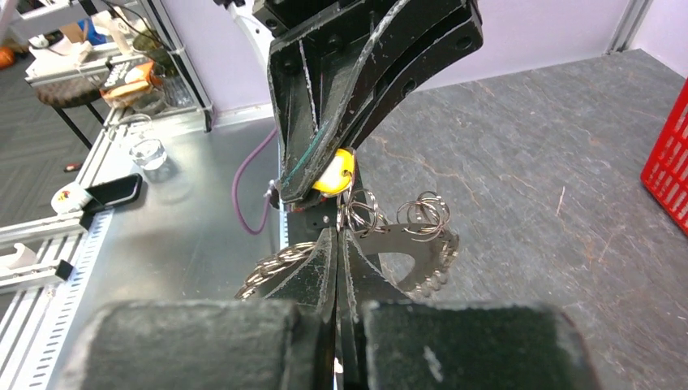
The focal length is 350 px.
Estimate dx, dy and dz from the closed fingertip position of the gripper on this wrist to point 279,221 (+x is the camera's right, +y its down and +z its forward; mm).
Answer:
(-110, 28, 471)

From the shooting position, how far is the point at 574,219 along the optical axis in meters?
0.545

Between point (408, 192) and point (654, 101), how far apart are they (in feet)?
1.769

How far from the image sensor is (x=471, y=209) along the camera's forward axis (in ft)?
1.918

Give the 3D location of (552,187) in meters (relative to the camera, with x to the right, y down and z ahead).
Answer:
(0.357, -0.015, 0.590)

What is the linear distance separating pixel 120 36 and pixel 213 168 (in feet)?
2.298

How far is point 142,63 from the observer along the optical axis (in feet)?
3.174

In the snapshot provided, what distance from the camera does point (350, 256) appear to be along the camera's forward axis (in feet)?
0.360

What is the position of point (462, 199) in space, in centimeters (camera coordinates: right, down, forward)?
(20.7, 0.6, 60.1)

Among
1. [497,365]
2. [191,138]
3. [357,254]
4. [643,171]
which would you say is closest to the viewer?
[497,365]

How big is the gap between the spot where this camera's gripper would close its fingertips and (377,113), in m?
0.066

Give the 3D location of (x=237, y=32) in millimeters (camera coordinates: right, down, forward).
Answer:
(-222, -343, 732)

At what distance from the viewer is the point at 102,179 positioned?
2.510ft

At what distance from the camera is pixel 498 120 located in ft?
2.348

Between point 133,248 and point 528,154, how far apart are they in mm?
742

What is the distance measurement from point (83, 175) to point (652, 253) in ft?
3.528

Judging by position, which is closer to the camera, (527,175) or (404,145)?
(527,175)

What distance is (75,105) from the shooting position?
1.360 m

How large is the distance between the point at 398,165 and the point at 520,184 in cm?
21.6

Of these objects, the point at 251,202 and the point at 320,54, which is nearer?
the point at 320,54

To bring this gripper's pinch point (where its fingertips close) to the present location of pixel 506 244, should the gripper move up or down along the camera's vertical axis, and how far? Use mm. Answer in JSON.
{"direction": "down", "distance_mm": 58}

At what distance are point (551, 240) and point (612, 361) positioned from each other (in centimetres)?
17.4

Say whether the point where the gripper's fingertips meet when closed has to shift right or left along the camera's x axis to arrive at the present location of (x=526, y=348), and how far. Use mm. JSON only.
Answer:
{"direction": "right", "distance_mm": 19}

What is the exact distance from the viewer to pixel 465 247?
0.541 metres

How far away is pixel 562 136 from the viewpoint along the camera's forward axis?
0.662 m

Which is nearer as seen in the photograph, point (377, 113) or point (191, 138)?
point (377, 113)

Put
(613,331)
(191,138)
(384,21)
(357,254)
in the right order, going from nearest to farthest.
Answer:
1. (357,254)
2. (384,21)
3. (613,331)
4. (191,138)
